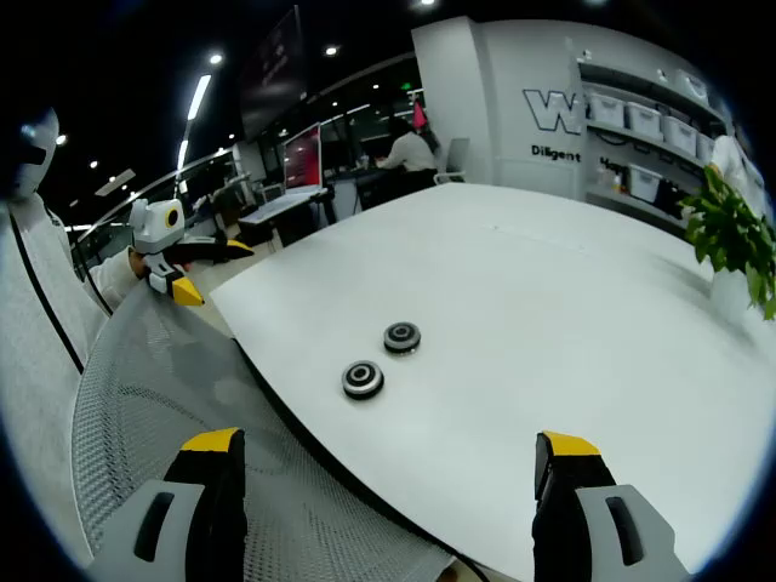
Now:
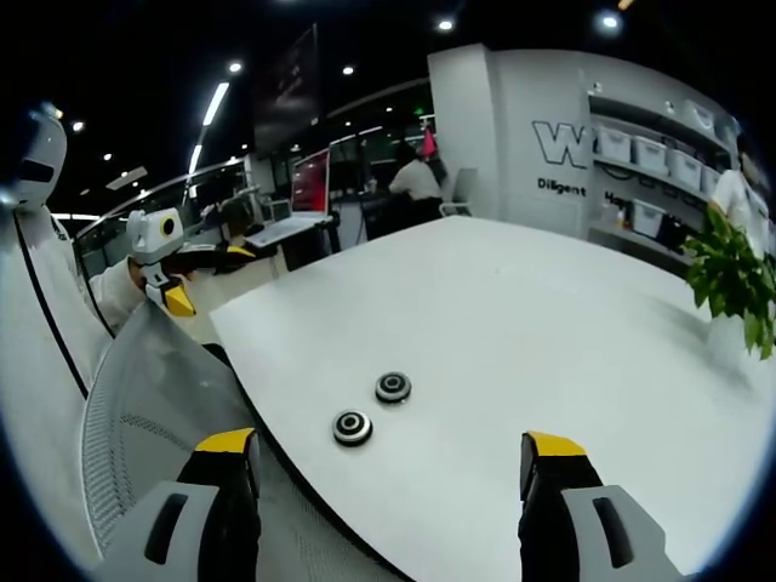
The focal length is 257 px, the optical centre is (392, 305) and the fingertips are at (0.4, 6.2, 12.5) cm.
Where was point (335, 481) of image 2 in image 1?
[347, 440]
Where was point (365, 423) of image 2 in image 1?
[375, 374]
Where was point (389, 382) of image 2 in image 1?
[398, 331]
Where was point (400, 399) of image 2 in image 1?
[410, 348]
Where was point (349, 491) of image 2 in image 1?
[363, 446]
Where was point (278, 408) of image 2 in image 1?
[282, 372]
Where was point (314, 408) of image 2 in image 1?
[321, 365]
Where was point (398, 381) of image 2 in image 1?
[407, 330]
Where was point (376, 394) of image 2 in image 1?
[385, 345]
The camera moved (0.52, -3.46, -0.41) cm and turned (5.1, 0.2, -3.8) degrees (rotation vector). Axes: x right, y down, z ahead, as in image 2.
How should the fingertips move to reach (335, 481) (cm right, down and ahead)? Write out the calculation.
Same point in image 1: (347, 440)
Lens distortion: too large to triangulate
Depth by eye ≈ 20.7 cm
Right of the camera ≈ -5.7 cm
Down from the camera ≈ 17.5 cm
Offset = (right, down, depth) - fingertips = (-5.7, 17.5, 20.7) - (0.4, 6.2, 12.5) = (-6.1, 11.3, 8.2) cm
Between the fingers? no
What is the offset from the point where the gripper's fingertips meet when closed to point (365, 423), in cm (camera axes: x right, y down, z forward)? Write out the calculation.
Same point in image 1: (375, 374)
Lens distortion: too large to triangulate
Depth by eye ≈ 25.2 cm
Right of the camera ≈ -2.9 cm
Down from the camera ≈ 12.5 cm
Offset = (right, down, depth) - fingertips = (-2.9, 12.5, 25.2) - (0.4, 6.2, 12.5) = (-3.3, 6.3, 12.7) cm
Between the fingers? no
